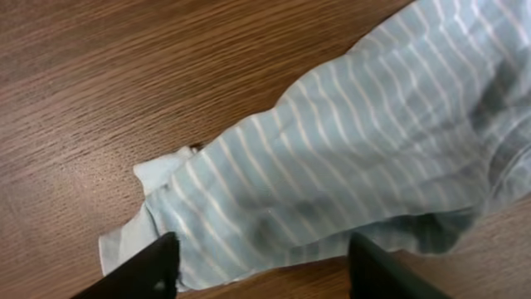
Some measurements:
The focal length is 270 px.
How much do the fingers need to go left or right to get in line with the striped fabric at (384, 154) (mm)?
Just about 65 mm right.

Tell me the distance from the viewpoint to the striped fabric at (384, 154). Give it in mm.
About 147 mm from the camera.

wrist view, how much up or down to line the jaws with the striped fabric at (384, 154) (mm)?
Should be 5 mm up.

